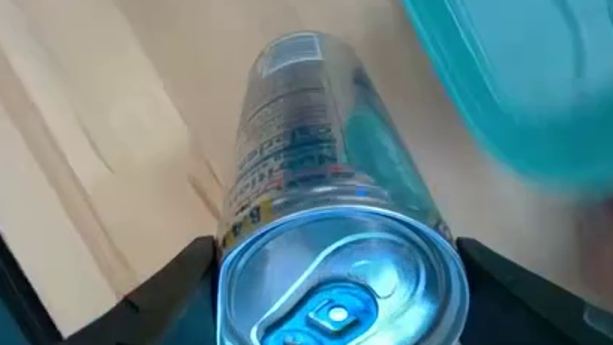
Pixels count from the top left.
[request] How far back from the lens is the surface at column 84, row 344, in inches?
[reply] 2.4 in
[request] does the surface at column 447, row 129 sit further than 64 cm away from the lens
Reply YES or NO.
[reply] NO
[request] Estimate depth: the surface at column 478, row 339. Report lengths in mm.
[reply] 89 mm
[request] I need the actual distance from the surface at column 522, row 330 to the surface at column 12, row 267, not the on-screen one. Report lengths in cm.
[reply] 40.4 cm
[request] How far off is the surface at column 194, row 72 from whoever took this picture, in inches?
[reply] 11.8 in
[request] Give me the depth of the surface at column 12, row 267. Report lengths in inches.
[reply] 14.9 in
